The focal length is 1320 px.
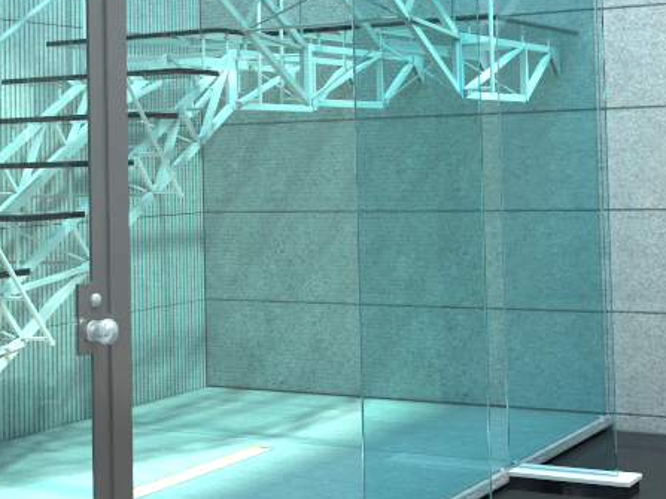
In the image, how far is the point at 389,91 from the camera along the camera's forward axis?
11.6 ft

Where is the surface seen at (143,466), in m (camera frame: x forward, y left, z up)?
(2.90, 0.39, -0.45)

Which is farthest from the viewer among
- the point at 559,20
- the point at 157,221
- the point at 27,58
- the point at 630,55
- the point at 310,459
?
the point at 630,55

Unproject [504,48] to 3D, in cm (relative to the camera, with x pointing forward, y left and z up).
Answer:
(437, -57, 67)

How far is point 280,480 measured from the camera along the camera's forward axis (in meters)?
3.33

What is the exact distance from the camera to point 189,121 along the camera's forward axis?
3.00 m

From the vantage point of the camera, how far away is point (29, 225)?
260 centimetres

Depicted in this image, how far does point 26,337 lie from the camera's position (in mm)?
2599

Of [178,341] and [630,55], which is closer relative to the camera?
[178,341]

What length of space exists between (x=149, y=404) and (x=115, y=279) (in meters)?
0.30

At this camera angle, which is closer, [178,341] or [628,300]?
[178,341]

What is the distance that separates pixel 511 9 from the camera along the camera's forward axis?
435 centimetres

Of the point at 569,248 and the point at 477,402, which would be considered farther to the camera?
the point at 569,248

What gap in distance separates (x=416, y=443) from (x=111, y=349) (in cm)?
108

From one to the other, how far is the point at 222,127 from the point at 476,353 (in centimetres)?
91

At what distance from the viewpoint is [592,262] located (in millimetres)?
4266

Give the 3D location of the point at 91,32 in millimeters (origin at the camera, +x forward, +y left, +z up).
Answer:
(2719, 493, 446)

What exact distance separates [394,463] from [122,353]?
1.06 metres

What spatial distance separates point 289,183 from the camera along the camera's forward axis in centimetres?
334

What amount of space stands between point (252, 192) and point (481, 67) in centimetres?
136

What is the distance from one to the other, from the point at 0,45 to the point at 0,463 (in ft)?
2.55

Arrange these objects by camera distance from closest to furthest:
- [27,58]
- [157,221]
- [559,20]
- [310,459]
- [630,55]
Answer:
[27,58]
[157,221]
[310,459]
[559,20]
[630,55]

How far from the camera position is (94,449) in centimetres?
277
